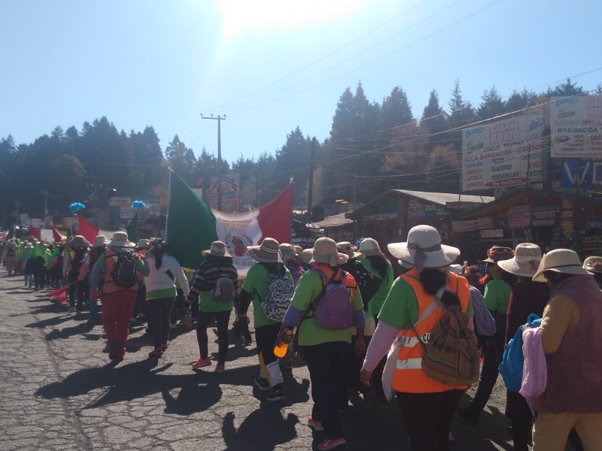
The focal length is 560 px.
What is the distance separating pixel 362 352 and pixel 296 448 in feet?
3.31

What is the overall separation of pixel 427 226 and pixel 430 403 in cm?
117

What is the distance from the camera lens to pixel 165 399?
6.18 m

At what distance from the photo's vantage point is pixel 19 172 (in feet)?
222

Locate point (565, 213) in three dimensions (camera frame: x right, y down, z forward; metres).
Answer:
(8.91, -0.42, 18.97)

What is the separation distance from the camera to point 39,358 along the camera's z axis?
26.0 feet

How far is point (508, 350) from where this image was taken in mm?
3555

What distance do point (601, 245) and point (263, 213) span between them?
13426 mm

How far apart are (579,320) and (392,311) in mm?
1065

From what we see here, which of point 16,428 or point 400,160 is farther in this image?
point 400,160

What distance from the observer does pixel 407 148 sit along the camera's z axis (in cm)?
6122

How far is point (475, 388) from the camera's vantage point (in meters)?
6.82

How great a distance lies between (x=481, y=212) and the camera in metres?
22.2

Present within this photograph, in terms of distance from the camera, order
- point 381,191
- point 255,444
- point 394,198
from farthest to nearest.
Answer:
point 381,191 → point 394,198 → point 255,444

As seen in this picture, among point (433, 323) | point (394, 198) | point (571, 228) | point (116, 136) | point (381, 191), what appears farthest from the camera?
point (116, 136)

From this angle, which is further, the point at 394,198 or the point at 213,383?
the point at 394,198

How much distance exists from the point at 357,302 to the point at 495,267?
1525mm

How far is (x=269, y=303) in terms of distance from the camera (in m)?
6.30

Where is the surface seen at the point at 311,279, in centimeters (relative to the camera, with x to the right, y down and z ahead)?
(9, 47, 494)

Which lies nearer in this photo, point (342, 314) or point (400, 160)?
point (342, 314)

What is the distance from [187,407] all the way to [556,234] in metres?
16.2

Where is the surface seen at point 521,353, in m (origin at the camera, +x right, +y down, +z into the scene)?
(1.36, 0.79, 3.46)

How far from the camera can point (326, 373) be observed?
4867 mm
